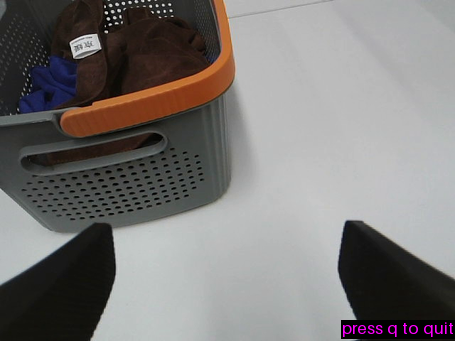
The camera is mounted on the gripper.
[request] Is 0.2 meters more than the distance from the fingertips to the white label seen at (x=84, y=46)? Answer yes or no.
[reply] no
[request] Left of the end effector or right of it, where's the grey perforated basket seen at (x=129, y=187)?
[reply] left
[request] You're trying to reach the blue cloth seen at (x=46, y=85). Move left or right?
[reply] left
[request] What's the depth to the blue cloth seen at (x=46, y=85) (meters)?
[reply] 0.456 meters
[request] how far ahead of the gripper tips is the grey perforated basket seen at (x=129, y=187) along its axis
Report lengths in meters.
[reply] 0.213 meters
